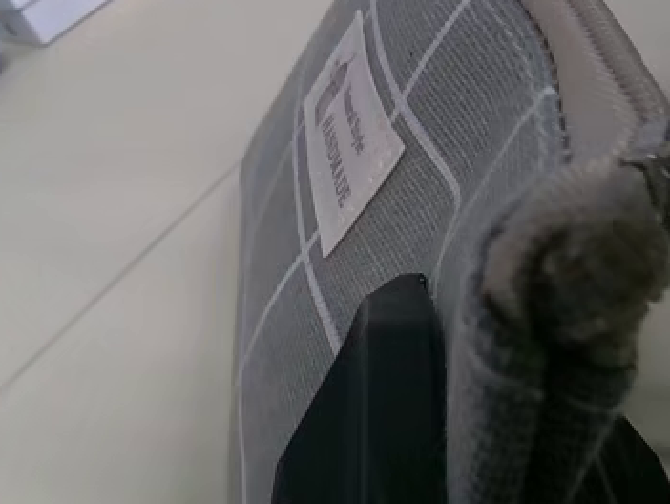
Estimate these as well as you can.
Please estimate how far the spot at pixel [480, 151] lies from the grid pouch at [409, 121]. (Unit: metres)
0.026 meters.
The grid pouch at [409, 121] vs the spot at pixel [480, 151], which is nearer the lens?
The spot at pixel [480, 151].
The spot at pixel [0, 111] is how far from the camera? (Unit: metres)
0.459 meters.
What depth would a depth sensor at the camera report for the spot at pixel [418, 172]? (Unit: metres)
0.115 meters.
Find the distance between the spot at pixel [94, 23] and the camera. (Unit: metres)
0.512 meters.
Please tell me the depth of the spot at pixel [434, 104] as seen from the camera. (Unit: metres)
0.115 meters.
How far into the scene is the spot at pixel [627, 346], counting from the camera? (Unit: metres)
0.057 meters.
